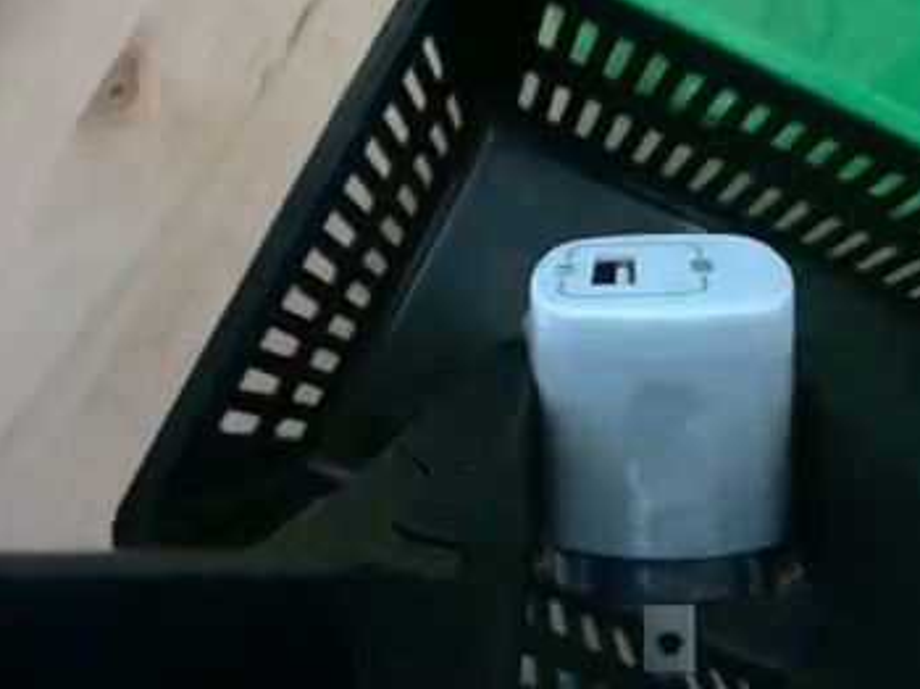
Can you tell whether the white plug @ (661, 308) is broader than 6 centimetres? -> No.
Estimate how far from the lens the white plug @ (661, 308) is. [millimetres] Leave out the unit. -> 83
